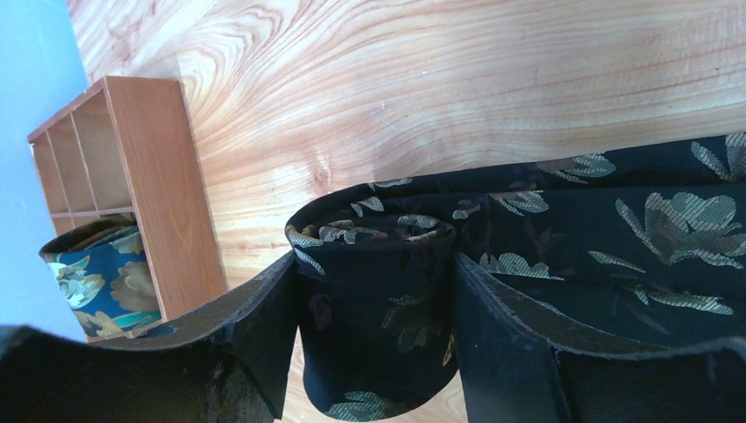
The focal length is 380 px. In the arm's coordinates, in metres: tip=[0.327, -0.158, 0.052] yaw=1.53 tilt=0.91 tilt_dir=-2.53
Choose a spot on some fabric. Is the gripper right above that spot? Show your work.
Fabric: at (94, 256)
Where the gripper would land: (426, 238)
Error right in the picture ≈ -0.214 m
Error up in the picture ≈ -0.036 m
Picture right, in the arm's axes = (cos(yaw), sin(yaw)) = (cos(1.53), sin(1.53)) = (0.041, 0.999)
Picture up, in the arm's axes = (-sin(yaw), cos(yaw)) = (-0.999, 0.041)
Move = error right × picture right + error up × picture up = -0.214 × (0.041, 0.999) + (-0.036) × (-0.999, 0.041) = (0.027, -0.215) m
Target = tip + move = (0.327, -0.158) + (0.027, -0.215) = (0.354, -0.373) m
Length of the move = √(0.027² + (-0.215)²) = 0.217 m
Lined up (within 0.02 m)? 0.217 ≥ 0.02, so no
